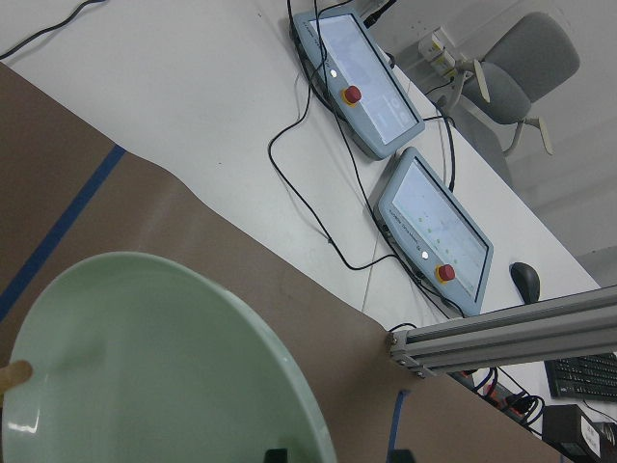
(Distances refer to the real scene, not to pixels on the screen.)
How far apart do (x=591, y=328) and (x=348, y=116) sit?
1.705ft

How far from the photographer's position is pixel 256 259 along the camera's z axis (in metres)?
0.457

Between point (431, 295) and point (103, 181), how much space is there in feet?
1.997

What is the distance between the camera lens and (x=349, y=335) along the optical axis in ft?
1.655

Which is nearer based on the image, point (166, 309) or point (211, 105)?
point (166, 309)

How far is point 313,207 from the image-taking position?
0.693m

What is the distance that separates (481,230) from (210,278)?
0.700 metres

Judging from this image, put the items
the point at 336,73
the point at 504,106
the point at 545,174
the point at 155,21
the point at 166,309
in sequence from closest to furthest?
the point at 166,309
the point at 155,21
the point at 336,73
the point at 504,106
the point at 545,174

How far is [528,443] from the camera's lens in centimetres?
67.7

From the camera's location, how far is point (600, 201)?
215.5cm

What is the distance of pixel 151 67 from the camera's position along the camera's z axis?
0.582 meters

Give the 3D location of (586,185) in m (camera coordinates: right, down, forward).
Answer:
(1.369, -0.239, 2.206)

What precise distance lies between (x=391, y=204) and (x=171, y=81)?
40.2cm

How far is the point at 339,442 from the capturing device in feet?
1.477

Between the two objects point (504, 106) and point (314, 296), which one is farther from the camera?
point (504, 106)

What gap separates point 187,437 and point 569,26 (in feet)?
7.822

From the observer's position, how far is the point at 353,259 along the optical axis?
0.713 meters

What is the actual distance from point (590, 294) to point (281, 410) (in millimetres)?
337

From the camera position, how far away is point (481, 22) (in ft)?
6.887

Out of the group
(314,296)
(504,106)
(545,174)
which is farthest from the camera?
(545,174)

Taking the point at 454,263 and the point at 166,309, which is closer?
the point at 166,309

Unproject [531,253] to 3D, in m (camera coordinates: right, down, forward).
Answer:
(0.580, 0.050, 1.169)

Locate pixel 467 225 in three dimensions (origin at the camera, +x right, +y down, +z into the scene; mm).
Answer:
(325, -18, 922)
